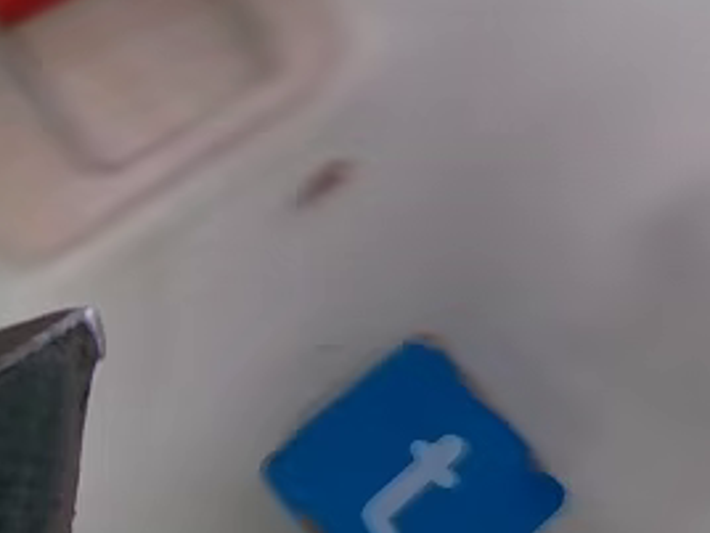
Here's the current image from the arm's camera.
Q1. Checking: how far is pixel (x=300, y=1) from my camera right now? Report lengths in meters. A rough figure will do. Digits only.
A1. 0.17

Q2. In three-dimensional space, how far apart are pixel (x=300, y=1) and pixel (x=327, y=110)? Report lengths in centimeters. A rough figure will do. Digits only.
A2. 2

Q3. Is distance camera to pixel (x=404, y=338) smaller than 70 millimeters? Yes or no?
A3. No.

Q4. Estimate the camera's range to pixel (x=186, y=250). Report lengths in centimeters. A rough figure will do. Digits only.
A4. 16

